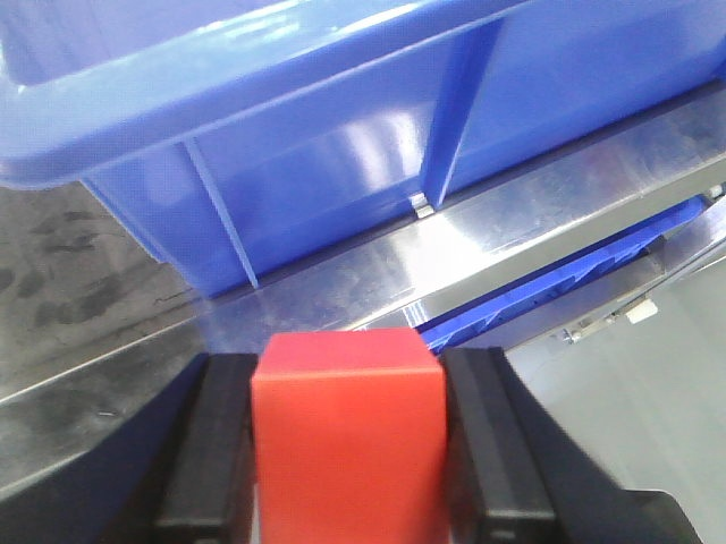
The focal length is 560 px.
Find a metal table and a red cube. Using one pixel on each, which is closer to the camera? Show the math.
Metal table: pixel (103, 375), depth: about 24.9 cm
Red cube: pixel (343, 426), depth: about 9.7 cm
Comparison: 9.7 < 24.9
Answer: red cube
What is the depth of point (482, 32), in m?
0.178
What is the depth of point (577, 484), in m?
0.077
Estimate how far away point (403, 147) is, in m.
0.226
